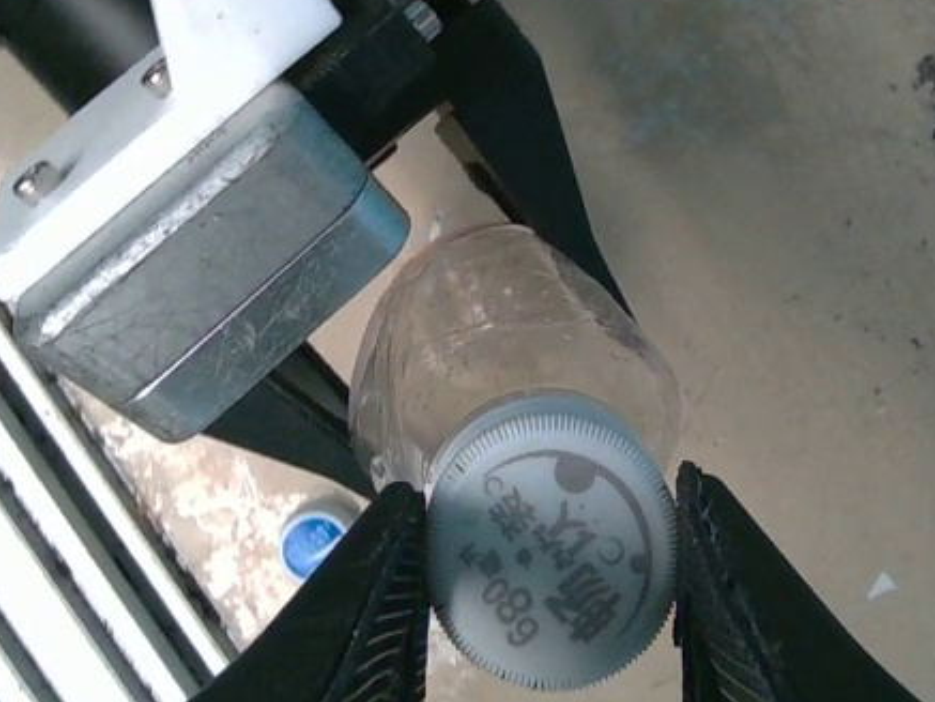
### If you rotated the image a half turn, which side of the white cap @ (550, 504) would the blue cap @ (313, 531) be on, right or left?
right

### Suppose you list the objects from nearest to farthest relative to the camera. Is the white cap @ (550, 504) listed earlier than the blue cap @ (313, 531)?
yes

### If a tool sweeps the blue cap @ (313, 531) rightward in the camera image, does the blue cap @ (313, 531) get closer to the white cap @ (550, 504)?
yes

